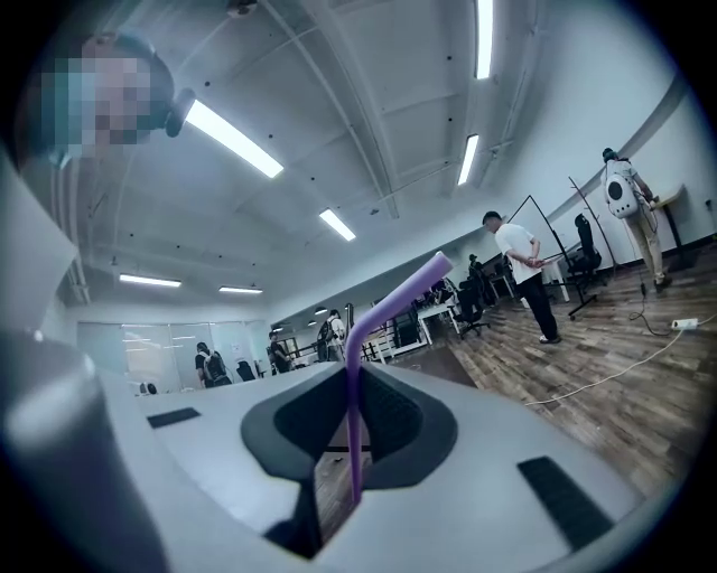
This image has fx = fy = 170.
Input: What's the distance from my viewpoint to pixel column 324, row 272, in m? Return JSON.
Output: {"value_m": 5.19}
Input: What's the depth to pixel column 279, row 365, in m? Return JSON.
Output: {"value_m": 4.02}
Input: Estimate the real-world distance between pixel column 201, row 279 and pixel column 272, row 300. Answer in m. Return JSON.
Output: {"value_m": 2.55}
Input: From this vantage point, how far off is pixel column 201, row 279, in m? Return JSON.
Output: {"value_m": 3.87}
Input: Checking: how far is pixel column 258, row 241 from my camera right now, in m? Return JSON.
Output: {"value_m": 3.75}
